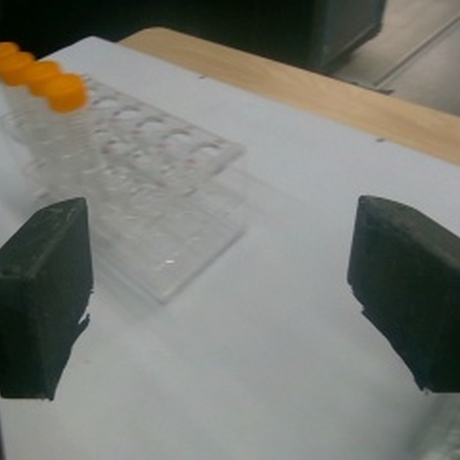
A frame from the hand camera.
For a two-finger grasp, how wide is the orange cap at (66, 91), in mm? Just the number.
19

